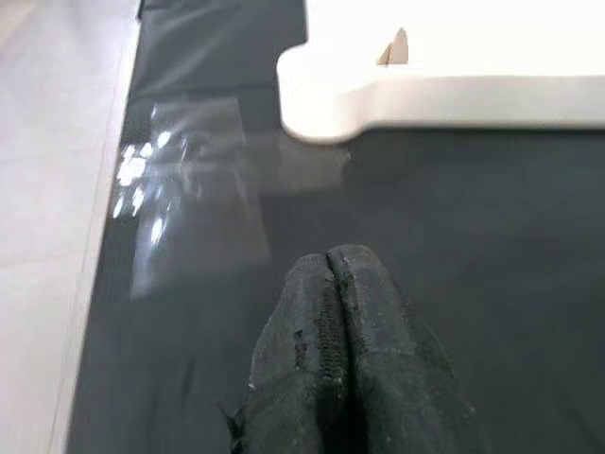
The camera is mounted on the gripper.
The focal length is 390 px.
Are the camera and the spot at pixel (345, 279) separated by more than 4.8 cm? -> Yep
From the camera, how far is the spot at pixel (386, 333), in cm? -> 6.1 cm
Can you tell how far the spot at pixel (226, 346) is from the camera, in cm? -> 11.0 cm
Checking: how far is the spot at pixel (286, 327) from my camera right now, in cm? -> 6.3 cm
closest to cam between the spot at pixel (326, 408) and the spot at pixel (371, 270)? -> The spot at pixel (326, 408)
